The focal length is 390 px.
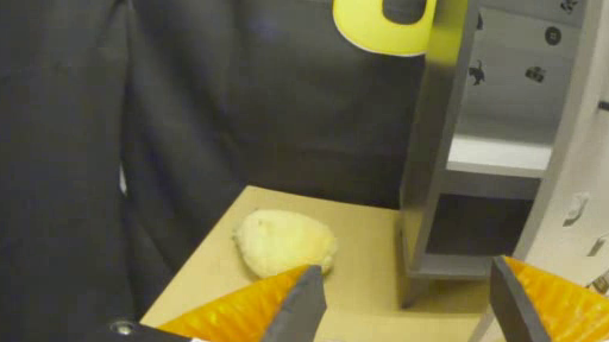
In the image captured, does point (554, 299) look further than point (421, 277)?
No

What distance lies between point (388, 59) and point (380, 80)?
0.058 m

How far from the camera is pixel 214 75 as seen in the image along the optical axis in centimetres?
90.1

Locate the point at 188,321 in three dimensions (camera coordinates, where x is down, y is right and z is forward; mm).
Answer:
(58, -41, 114)

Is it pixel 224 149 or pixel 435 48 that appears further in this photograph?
pixel 224 149

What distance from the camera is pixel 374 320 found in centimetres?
62.6

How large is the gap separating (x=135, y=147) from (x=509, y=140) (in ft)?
3.024

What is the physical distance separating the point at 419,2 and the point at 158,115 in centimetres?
73.3

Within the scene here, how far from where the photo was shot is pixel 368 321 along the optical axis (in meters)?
0.623

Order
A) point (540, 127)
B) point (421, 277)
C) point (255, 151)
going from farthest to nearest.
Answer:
point (255, 151) > point (540, 127) > point (421, 277)

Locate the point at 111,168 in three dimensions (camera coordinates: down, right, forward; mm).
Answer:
(24, -512, 913)

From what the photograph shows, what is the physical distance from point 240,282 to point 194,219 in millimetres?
441

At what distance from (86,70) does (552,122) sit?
107.1cm

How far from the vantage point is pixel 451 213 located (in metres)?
0.729

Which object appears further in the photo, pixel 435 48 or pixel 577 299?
pixel 435 48

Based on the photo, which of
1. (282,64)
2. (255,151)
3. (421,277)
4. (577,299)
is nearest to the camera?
(577,299)

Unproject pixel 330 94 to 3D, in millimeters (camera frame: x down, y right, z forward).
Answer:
(-205, 59, 880)

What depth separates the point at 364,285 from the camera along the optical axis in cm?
71.5

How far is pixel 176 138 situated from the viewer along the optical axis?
977 millimetres

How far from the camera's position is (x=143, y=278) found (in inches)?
43.46

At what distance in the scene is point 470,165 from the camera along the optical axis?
18.79 inches

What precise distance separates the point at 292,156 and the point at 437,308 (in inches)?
21.42

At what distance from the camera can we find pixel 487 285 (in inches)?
27.48
